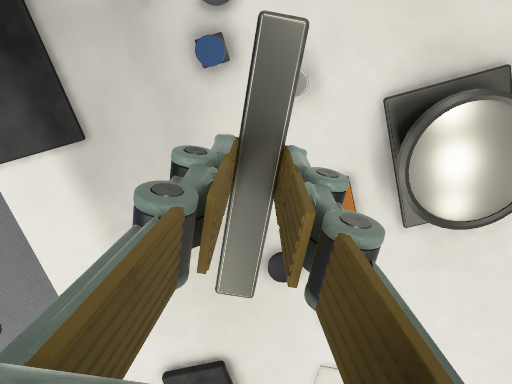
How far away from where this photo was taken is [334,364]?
0.748 metres

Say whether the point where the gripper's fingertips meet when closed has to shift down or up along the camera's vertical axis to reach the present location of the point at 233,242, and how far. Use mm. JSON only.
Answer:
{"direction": "down", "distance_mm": 37}

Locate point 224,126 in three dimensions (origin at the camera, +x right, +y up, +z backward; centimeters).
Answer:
(-4.8, 10.0, -58.2)

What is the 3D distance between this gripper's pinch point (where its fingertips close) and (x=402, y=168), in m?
0.387

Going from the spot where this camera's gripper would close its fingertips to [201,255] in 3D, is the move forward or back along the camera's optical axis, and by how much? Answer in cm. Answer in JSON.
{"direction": "back", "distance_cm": 6.2}

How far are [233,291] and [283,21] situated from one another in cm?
16.1

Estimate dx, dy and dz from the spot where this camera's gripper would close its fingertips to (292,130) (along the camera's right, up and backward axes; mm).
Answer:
(56, 88, -382)

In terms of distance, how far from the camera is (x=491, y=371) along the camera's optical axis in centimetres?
74.5

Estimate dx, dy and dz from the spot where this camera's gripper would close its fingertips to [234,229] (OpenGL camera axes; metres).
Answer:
(-0.013, -0.028, -0.028)

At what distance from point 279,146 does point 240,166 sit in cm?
2.5

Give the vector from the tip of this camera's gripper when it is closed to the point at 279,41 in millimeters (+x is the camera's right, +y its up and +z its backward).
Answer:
(12, 69, 11)

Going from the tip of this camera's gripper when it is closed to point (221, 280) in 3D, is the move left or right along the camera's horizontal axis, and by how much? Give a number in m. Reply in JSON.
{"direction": "left", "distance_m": 0.022}

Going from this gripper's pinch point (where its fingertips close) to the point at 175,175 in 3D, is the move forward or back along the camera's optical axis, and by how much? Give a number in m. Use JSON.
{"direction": "back", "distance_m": 0.032}

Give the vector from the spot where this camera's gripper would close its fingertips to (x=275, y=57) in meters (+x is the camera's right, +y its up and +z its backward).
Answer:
(0.010, 0.062, 0.008)

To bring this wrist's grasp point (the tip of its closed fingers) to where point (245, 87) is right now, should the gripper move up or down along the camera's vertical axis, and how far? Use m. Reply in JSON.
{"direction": "up", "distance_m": 0.148}

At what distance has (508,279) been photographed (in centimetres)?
66.9

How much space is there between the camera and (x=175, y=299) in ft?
2.297

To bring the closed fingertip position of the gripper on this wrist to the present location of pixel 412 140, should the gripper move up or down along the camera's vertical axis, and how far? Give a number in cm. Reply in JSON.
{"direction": "up", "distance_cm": 6.4}

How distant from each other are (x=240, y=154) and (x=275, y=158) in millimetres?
20

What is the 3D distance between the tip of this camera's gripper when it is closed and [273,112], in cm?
3.8
